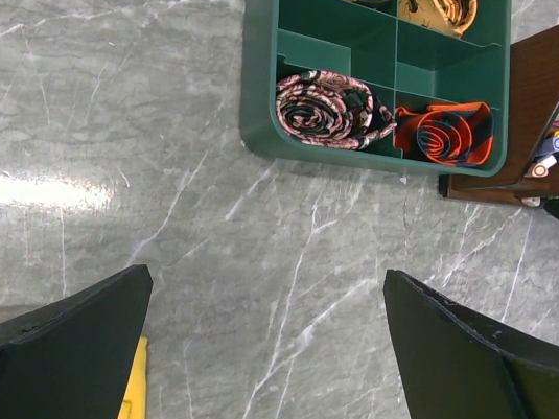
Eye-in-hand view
Query: Who's closer to the camera, the surface at (x=223, y=400) or the surface at (x=346, y=341)?
Result: Should be the surface at (x=223, y=400).
Query: What is the depth value of the surface at (x=469, y=44) in millimeters? Roughly is fine.
Result: 376 mm or so.
Query: Straight-line distance, the surface at (x=334, y=217) to the surface at (x=147, y=126) in millimeters? Roughly is fine.
Result: Around 184 mm, point to point.
Query: Depth of the surface at (x=421, y=370) from the viewer in millimeters? Roughly is fine.
Result: It's 106 mm away.
Query: Let me know the depth of the surface at (x=302, y=31). Use millimeters. Roughly is fine.
Result: 373 mm from the camera.
Query: I want to know how far the surface at (x=147, y=126) is from the camera. Use millimeters. Roughly is fine.
Result: About 319 mm.
